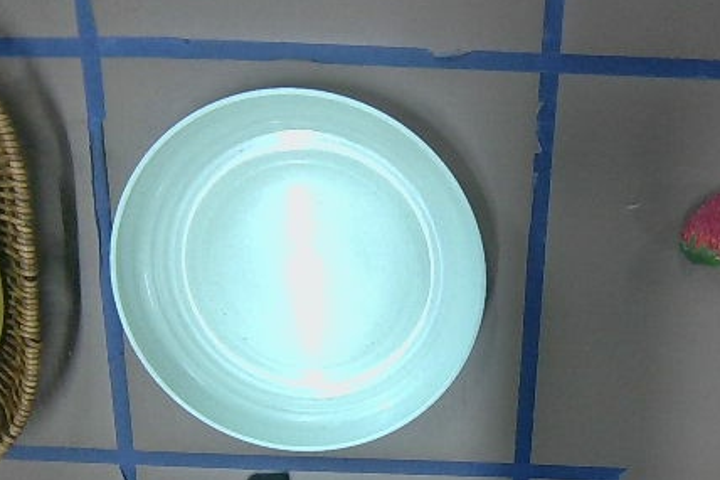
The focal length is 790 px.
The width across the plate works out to 198 millimetres.
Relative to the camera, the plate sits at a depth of 430 millimetres.
